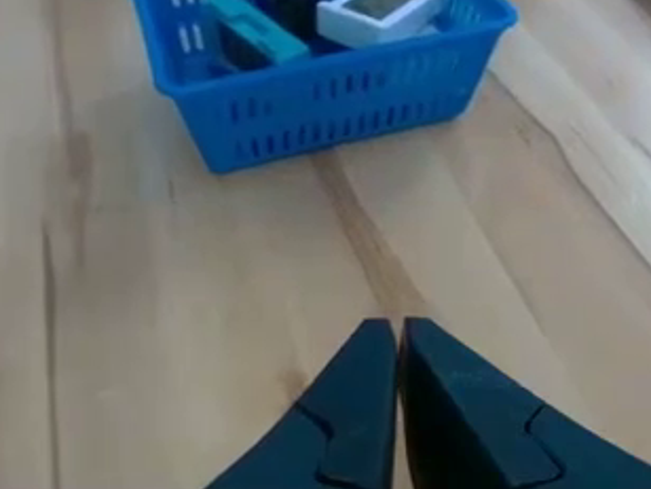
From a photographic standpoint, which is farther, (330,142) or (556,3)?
(556,3)

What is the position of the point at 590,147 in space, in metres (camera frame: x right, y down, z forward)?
(0.126, -0.046, 0.321)

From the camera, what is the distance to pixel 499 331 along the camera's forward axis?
0.26m

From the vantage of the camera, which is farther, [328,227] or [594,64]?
[594,64]

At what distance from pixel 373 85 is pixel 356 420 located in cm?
23.9

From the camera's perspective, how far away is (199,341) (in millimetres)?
261

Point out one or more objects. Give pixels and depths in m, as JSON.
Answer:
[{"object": "blue tray", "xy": [320, 28], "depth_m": 0.317}]

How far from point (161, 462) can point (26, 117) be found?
0.20 m

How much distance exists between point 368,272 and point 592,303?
0.292ft

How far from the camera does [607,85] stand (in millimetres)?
349

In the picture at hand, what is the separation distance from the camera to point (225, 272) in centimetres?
28.0

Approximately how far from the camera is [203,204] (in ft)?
1.00

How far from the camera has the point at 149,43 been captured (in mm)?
282

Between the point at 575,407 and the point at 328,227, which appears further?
the point at 328,227

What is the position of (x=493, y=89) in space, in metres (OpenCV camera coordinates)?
(0.086, -0.079, 0.349)

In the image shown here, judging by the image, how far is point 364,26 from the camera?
30.2 centimetres

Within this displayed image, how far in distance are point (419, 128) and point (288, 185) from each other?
72 millimetres

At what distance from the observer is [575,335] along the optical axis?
0.847 feet
